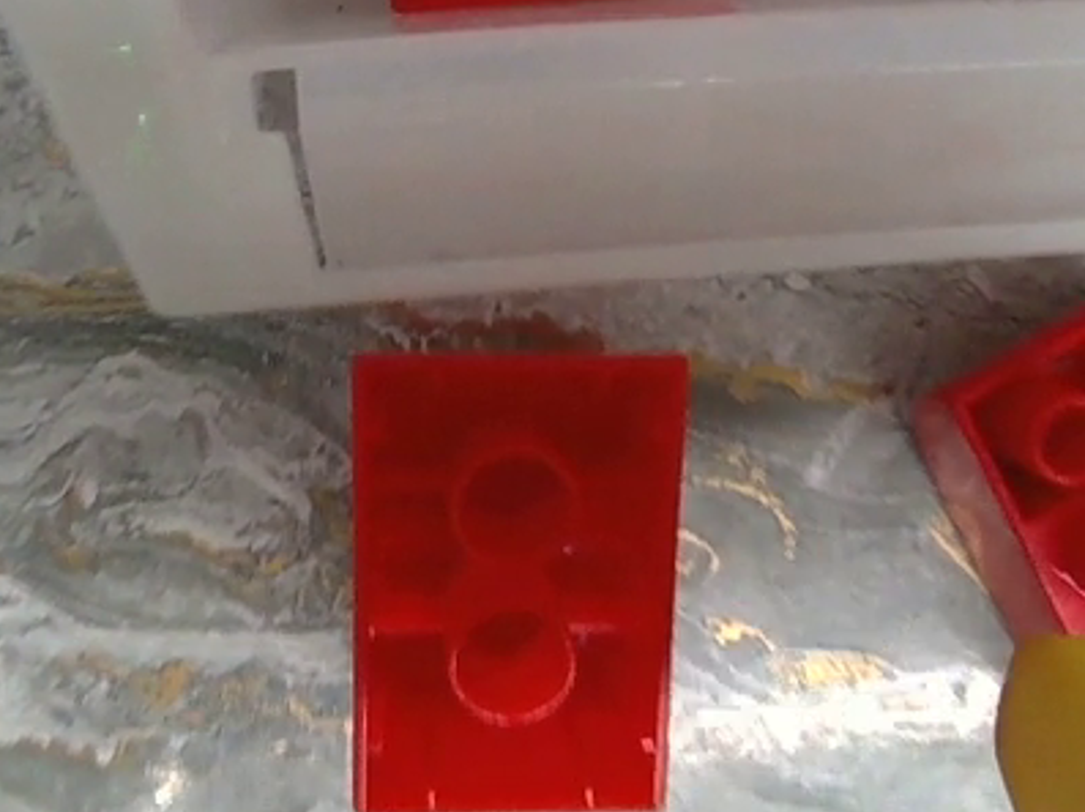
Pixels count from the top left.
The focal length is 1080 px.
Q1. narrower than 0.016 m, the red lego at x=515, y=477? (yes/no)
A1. No.

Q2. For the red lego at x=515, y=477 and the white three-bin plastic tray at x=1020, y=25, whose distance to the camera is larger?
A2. The red lego.

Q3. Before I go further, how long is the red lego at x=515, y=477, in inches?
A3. ~1.9 in.

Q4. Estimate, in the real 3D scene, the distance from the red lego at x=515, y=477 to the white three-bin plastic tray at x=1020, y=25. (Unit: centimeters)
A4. ~6.0 cm.

